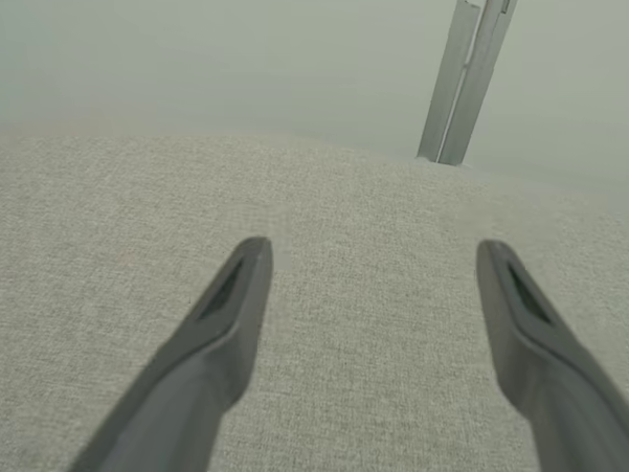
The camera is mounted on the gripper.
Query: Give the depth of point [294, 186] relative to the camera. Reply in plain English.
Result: The distance from the camera to point [294, 186] is 37.1 centimeters.
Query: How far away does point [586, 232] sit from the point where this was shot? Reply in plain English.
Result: The depth at point [586, 232] is 37.3 centimeters.
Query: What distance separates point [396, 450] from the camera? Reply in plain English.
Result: Relative to the camera, point [396, 450] sits at a depth of 20.9 centimeters.
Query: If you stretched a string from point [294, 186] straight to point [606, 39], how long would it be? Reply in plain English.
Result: In the real scene, point [294, 186] and point [606, 39] are separated by 54.3 centimeters, point to point.
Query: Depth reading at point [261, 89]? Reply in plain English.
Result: The depth at point [261, 89] is 75.3 centimeters.
